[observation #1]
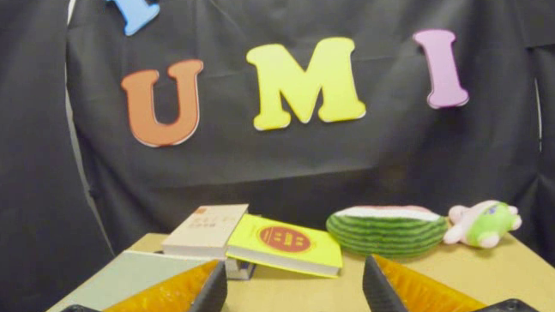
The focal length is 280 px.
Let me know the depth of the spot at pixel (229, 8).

86.3 cm

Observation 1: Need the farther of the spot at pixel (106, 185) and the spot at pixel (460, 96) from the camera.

the spot at pixel (106, 185)

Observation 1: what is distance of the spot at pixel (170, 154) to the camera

96.5 cm

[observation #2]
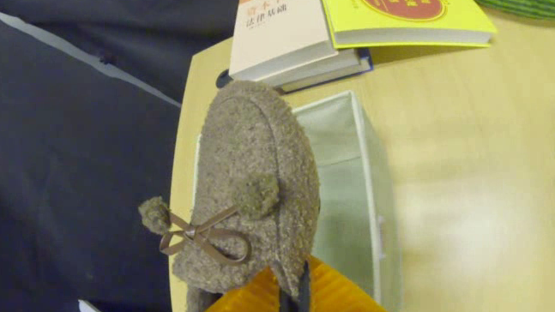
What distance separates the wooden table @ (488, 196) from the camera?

29.0 cm

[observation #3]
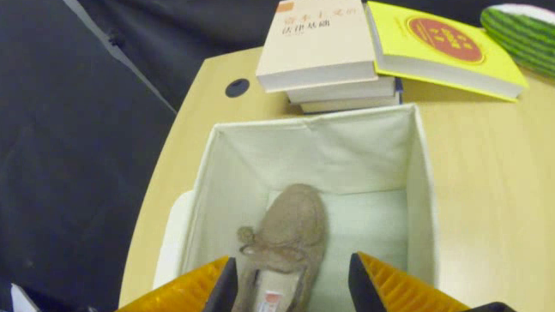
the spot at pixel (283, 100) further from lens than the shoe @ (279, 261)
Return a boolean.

true

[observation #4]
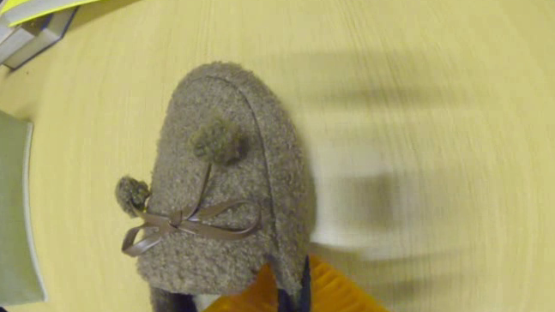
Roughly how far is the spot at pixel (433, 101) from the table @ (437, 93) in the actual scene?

1.0 cm

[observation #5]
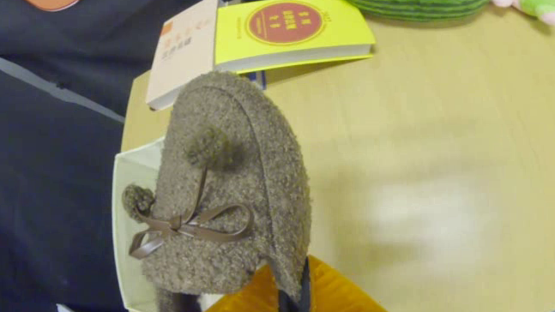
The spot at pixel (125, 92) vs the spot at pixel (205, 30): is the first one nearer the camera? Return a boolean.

false

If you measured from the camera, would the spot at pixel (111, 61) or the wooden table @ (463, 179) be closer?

the wooden table @ (463, 179)

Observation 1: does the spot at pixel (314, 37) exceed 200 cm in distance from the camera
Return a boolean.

false

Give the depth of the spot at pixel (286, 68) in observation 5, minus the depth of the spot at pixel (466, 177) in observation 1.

-33.1 cm

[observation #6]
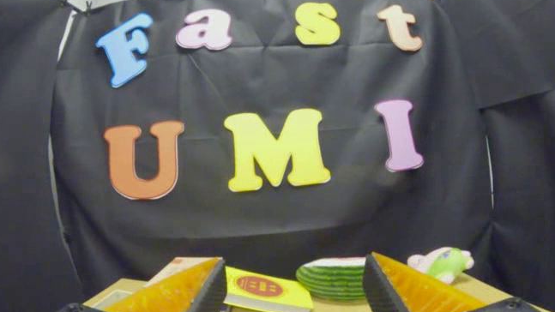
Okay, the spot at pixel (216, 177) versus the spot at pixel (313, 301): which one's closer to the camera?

the spot at pixel (313, 301)

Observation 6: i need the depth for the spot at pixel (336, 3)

108.9 cm

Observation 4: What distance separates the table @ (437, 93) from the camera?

19.6 cm

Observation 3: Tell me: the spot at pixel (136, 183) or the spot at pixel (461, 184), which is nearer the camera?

the spot at pixel (461, 184)

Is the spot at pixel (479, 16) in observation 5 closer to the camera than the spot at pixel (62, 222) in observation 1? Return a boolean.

true

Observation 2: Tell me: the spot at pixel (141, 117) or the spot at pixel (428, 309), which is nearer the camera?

the spot at pixel (428, 309)

